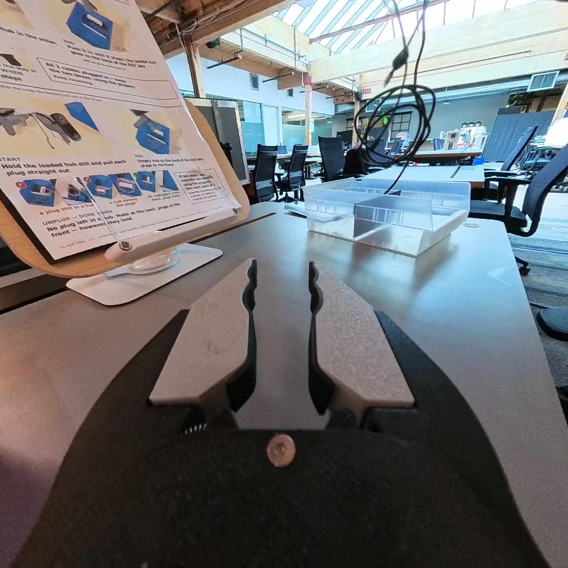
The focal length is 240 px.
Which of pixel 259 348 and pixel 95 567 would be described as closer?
pixel 95 567

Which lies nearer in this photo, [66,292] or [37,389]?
[37,389]

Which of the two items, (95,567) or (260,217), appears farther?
(260,217)

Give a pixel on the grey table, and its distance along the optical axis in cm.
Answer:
(384, 292), 33.1 cm

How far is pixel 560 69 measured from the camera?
484.7cm

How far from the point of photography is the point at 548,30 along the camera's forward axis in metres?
4.355

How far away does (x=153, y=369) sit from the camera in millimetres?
71

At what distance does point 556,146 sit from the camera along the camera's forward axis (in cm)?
431.2

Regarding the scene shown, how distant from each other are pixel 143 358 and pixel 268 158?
3.080m

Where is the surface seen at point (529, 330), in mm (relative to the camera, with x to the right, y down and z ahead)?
(260, 49, 253)

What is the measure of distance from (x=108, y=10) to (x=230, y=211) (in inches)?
12.69

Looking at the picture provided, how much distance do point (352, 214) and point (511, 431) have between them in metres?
0.402

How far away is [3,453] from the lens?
170 millimetres

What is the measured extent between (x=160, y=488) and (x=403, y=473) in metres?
0.047

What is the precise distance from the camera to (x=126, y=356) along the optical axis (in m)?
0.247

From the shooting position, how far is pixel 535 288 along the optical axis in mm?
1671

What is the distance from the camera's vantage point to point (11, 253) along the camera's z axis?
1.276 meters

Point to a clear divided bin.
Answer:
[332, 212]

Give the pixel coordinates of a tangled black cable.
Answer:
(396, 123)

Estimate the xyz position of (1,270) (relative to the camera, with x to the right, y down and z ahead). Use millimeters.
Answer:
(-1457, -71, 1228)
